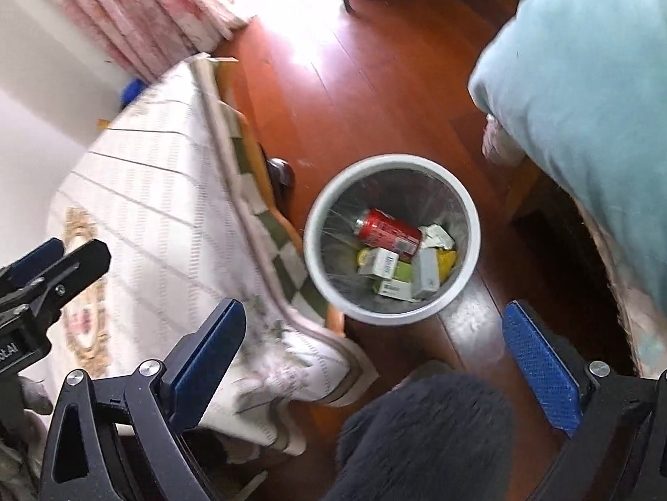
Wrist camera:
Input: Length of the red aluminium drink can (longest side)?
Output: 11.4cm.
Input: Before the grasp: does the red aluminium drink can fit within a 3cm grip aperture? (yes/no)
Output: No.
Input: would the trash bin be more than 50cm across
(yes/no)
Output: No.
